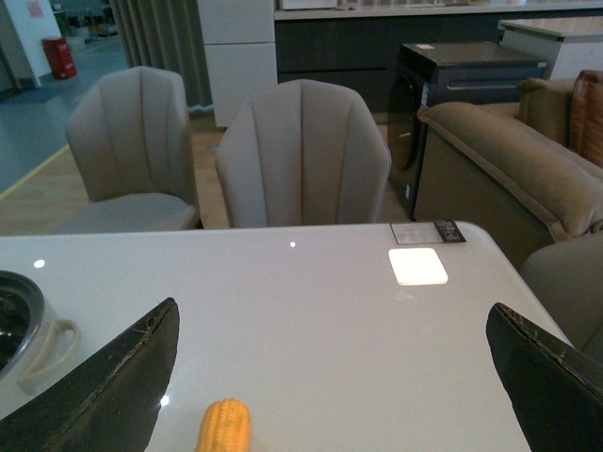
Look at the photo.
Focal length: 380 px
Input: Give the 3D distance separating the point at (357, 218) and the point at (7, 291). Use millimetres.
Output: roughly 895 mm
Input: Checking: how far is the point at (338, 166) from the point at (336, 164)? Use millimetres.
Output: roughly 8 mm
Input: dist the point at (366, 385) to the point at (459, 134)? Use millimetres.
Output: My estimate is 1287 mm.
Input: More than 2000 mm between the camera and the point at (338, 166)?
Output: No
